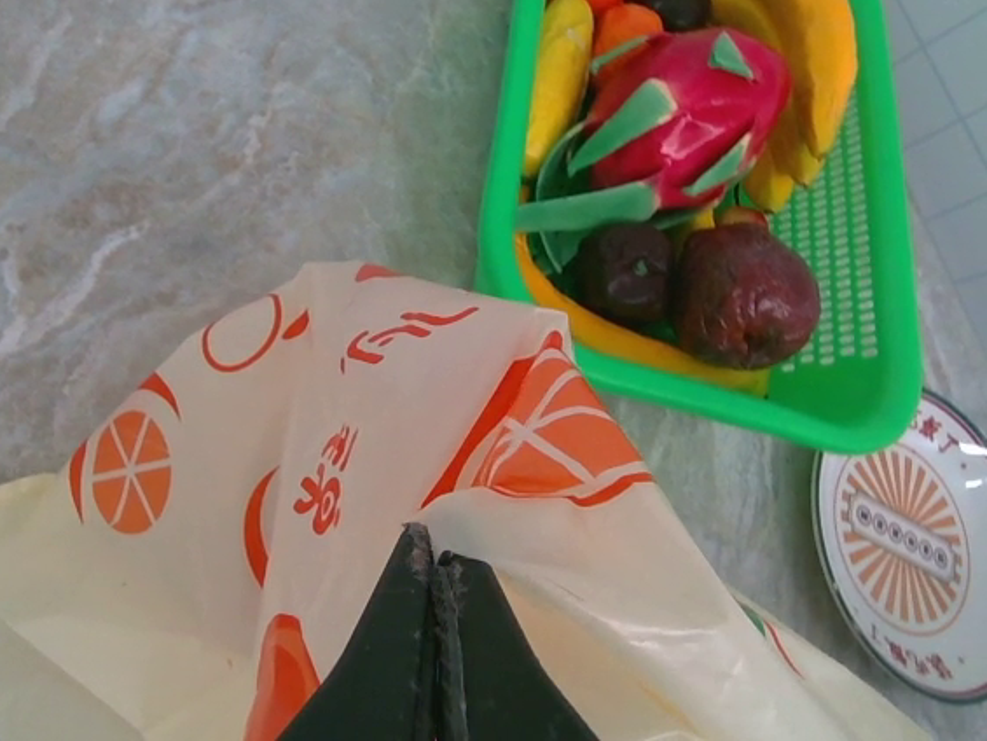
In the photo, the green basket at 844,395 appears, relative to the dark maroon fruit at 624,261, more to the right.
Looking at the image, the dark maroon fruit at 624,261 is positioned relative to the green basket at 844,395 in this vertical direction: up.
